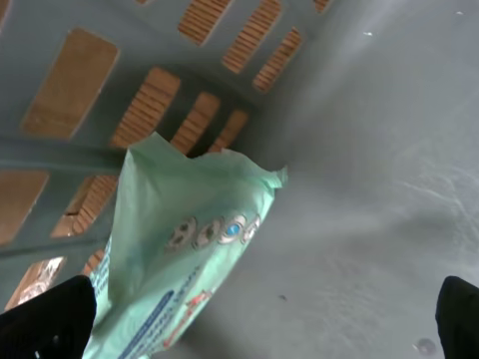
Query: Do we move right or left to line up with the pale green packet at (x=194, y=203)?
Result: Left
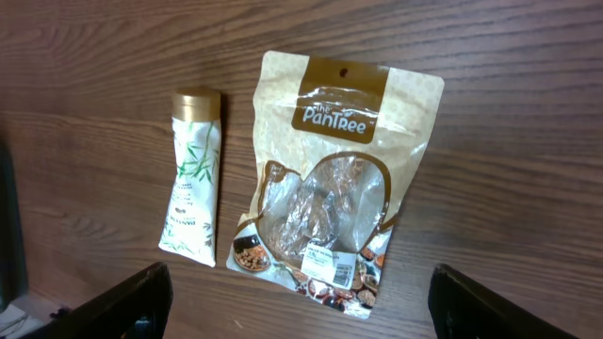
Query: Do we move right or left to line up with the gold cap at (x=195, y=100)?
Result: Left
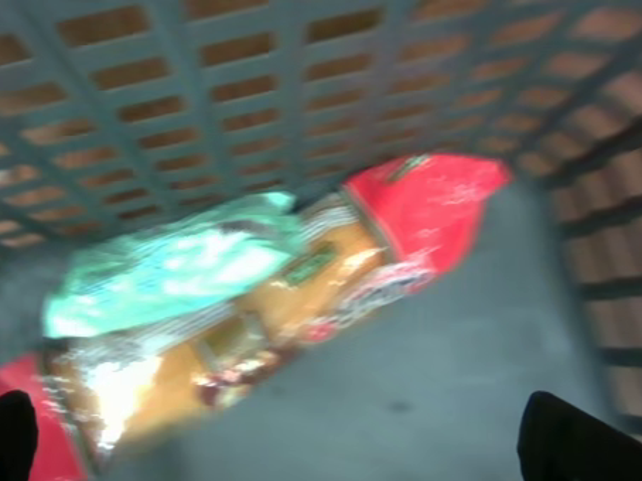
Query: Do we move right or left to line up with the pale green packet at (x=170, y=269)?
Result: Left
